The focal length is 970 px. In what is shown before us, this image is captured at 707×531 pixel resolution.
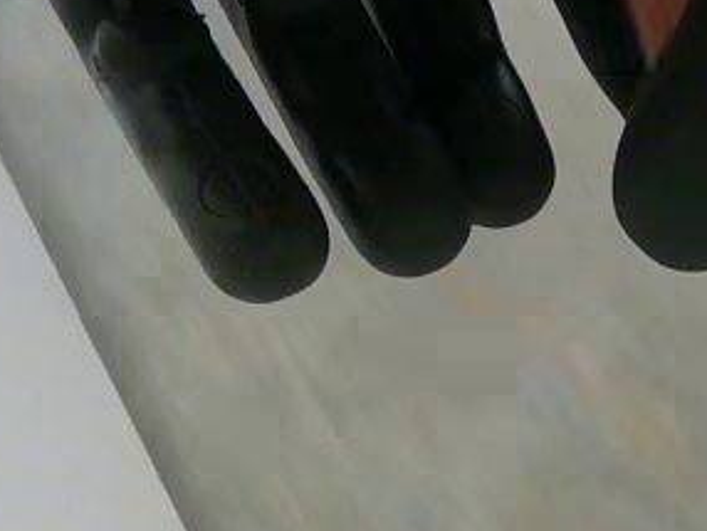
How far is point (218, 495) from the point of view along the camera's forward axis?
23.93 inches

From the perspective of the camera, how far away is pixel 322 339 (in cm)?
60.9

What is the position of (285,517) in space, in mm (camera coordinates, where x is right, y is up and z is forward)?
(-39, -150, 589)

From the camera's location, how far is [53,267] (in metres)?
0.684

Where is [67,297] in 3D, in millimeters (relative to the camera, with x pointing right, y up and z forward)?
(-183, -22, 675)

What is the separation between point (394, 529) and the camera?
565 mm

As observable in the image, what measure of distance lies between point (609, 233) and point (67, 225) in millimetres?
364

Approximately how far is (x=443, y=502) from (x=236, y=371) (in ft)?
0.514

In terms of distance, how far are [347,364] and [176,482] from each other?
0.128m

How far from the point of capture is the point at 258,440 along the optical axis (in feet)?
1.994

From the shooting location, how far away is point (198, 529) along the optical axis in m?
0.605

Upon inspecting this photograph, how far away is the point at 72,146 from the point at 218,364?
7.67 inches

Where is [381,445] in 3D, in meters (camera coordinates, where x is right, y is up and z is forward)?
(0.018, -0.107, 0.580)

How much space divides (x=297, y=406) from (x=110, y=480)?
11.4 cm

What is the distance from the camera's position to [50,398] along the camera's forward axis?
0.605m

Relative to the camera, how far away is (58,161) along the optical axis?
2.326 feet

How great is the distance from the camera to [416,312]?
0.593m
